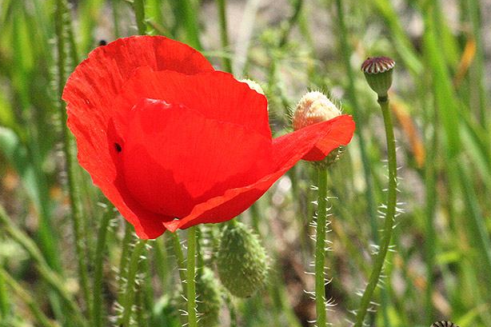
the crumpled red petal seen at column 99, row 109 width (inches): 1.4
camera range to the hairy flower stem seen at column 382, row 245 (inches): 10.5
camera range to the crumpled red petal seen at column 99, row 109 (inches): 10.0
